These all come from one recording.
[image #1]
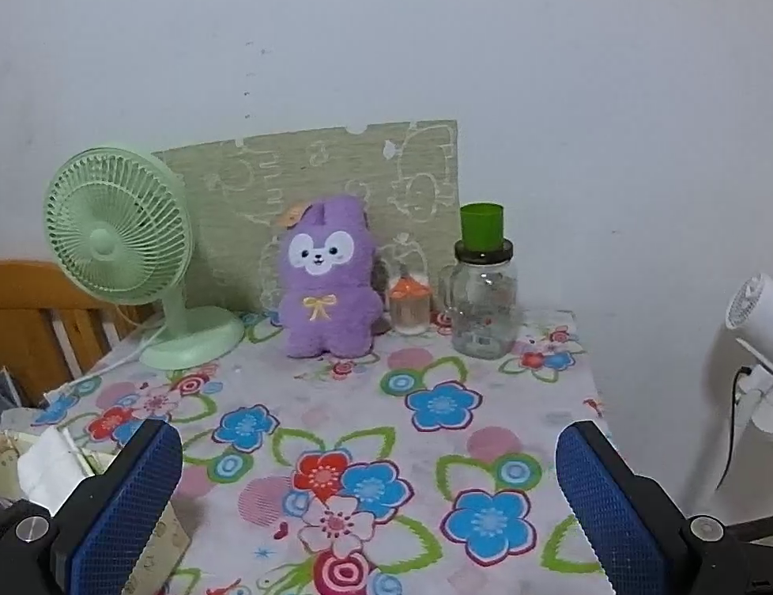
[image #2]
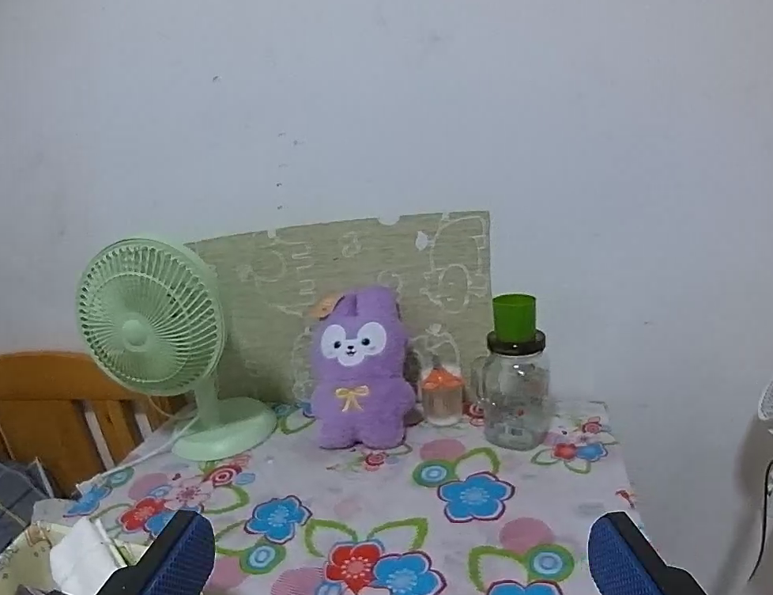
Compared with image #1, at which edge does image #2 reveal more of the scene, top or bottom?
top
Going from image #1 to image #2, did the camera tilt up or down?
up
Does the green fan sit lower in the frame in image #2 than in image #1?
yes
